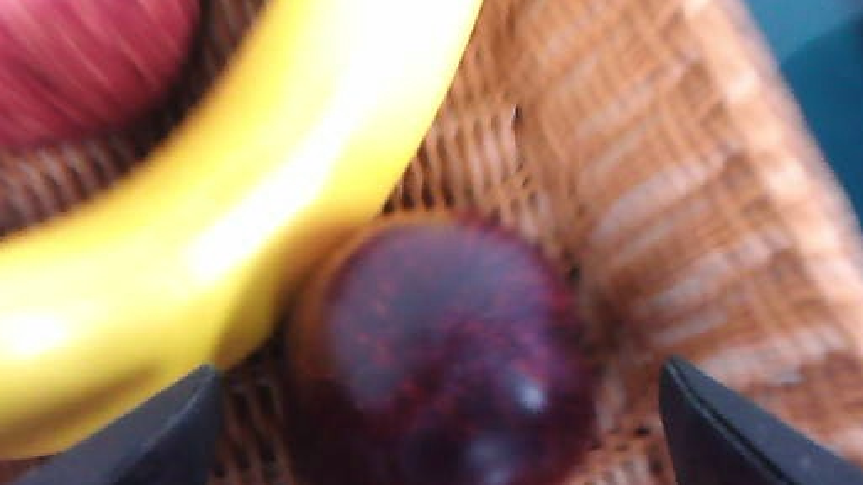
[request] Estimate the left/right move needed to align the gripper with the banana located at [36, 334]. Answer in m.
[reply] 0.066 m to the left
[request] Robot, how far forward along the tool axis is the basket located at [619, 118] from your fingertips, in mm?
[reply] 63 mm
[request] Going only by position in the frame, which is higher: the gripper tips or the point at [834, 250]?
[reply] the point at [834, 250]
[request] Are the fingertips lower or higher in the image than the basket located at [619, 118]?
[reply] lower
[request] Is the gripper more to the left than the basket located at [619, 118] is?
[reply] yes
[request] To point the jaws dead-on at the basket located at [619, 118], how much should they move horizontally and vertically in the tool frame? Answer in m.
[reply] 0.039 m to the right, then 0.028 m up
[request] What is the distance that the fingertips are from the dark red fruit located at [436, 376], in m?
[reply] 0.004 m
